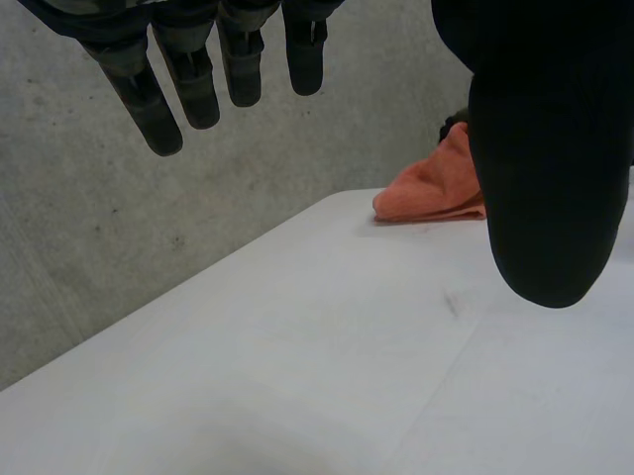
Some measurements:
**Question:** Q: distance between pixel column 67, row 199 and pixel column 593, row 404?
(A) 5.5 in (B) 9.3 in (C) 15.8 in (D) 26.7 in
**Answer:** D

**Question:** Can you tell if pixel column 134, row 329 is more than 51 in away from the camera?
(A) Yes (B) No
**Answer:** B

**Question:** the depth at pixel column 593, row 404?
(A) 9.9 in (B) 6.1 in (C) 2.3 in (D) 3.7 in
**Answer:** A

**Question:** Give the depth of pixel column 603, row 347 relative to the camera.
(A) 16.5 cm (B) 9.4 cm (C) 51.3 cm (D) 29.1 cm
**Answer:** D

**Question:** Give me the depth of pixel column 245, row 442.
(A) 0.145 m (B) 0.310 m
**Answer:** B

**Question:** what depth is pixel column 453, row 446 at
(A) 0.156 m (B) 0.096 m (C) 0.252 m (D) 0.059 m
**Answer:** C

